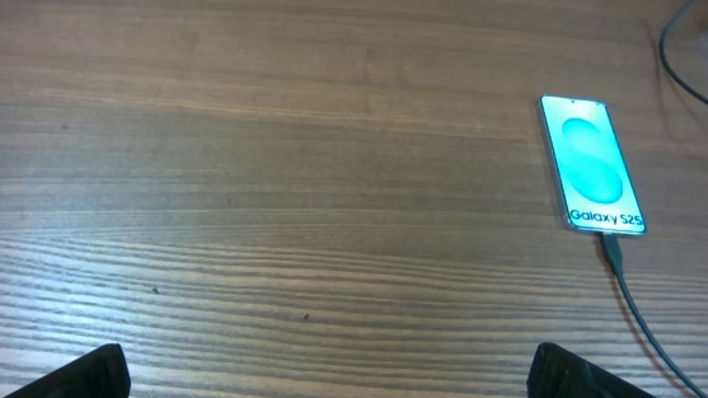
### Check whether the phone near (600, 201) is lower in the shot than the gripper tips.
no

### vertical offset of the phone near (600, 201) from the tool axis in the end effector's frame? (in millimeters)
70 mm down

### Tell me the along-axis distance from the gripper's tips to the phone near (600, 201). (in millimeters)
257 mm

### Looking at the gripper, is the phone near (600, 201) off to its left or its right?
right

